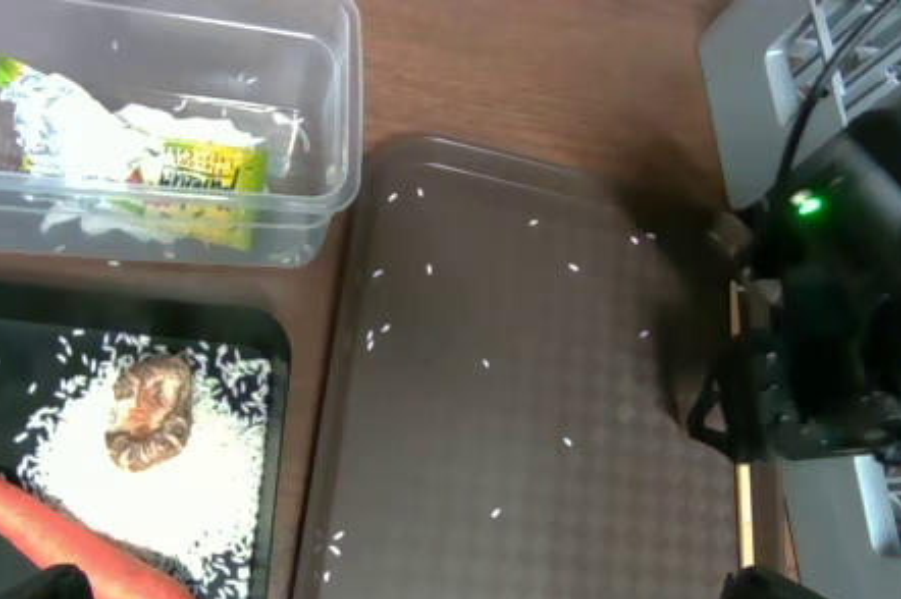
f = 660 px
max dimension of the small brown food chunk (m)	0.06
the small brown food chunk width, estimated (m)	0.04
